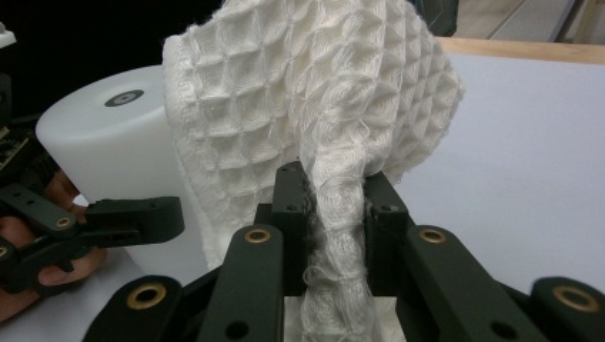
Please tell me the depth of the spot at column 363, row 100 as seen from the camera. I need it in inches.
3.4 in
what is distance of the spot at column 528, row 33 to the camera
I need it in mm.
1648 mm
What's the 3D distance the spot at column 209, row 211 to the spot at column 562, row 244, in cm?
19.5 cm
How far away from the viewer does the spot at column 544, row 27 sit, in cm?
163.8 cm
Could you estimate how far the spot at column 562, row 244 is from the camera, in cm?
17.6 cm
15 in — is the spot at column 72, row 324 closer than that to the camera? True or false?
true
